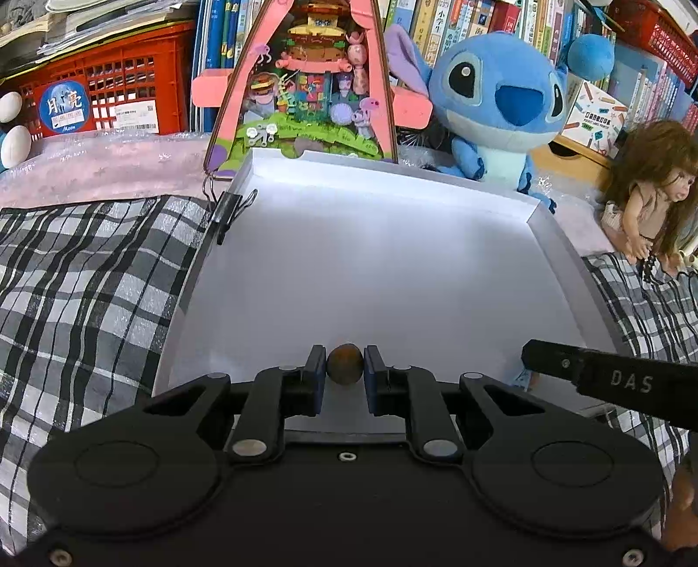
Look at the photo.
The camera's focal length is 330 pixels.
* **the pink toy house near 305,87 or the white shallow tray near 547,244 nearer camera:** the pink toy house
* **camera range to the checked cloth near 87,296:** 0.159 meters
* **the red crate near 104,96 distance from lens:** 0.262 meters
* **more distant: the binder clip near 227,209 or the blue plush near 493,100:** the blue plush
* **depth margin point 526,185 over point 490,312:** 0.078 meters
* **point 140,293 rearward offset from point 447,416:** 0.101 meters
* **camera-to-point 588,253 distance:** 0.310 meters
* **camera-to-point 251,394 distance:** 0.081 meters
